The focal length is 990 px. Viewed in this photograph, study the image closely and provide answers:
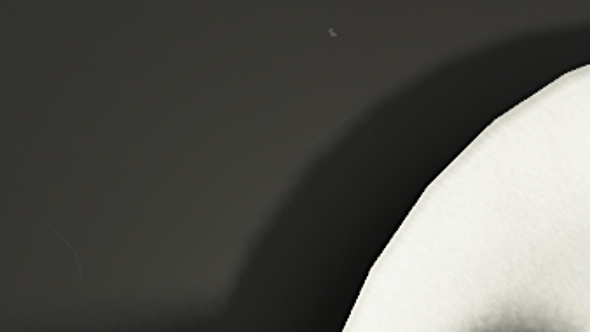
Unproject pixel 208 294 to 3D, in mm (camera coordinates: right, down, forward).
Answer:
(-18, 26, 204)

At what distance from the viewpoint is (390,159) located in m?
0.222

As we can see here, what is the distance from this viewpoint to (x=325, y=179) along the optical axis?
21.6 cm

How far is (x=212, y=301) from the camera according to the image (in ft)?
0.669

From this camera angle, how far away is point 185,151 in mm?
207

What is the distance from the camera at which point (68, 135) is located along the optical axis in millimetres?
200

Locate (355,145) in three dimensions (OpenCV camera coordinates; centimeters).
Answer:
(1.3, -0.4, 22.0)

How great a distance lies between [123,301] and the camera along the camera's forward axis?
0.650ft

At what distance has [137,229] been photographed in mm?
201

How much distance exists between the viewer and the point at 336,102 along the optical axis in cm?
22.0

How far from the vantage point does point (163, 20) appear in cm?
21.1
